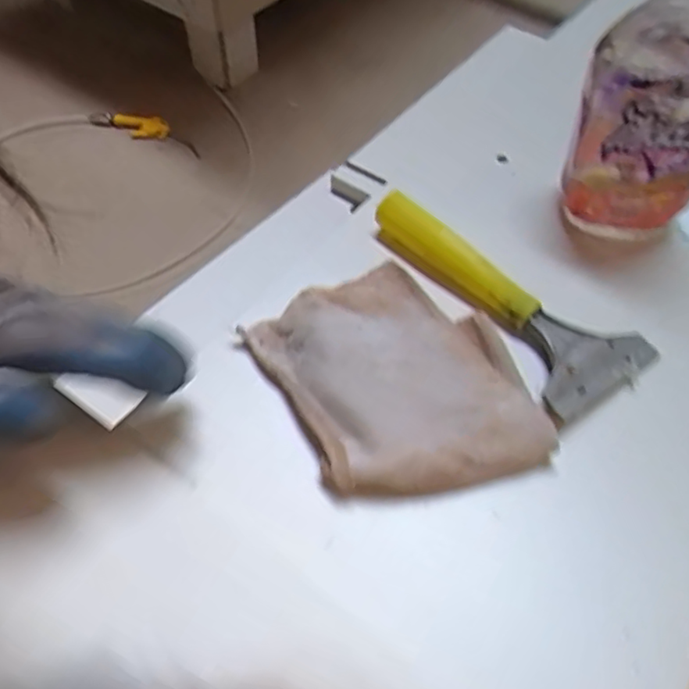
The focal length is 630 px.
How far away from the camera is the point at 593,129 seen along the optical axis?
1.478 feet

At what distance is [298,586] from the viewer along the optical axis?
316 millimetres

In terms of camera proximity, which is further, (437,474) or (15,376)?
(437,474)

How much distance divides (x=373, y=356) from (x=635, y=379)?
17.1 centimetres

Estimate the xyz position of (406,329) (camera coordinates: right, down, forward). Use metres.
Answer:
(0.042, -0.010, 0.421)

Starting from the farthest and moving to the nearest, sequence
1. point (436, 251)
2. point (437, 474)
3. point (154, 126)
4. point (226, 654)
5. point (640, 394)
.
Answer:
point (154, 126), point (436, 251), point (640, 394), point (437, 474), point (226, 654)

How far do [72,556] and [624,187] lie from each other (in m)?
0.424

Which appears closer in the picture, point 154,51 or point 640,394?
point 640,394

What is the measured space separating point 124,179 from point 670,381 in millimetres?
1382

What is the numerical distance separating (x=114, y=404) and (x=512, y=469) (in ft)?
0.735

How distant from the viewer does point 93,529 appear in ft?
1.079

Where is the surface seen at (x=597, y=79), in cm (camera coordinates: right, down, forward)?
(18.0, -18.7, 44.5)

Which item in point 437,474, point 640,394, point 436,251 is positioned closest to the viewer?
point 437,474

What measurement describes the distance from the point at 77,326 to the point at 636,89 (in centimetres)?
36.1

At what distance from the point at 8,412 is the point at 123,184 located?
132.3 cm

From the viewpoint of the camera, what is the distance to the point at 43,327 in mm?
311

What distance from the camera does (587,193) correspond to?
46.6cm

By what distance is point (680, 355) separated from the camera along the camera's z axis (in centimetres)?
42.3

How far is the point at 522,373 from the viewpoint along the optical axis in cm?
39.8

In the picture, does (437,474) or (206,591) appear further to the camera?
(437,474)

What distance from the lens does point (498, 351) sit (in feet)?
1.344

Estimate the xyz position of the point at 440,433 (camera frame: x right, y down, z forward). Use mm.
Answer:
(56, 52, 361)

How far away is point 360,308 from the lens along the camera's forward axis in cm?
43.2
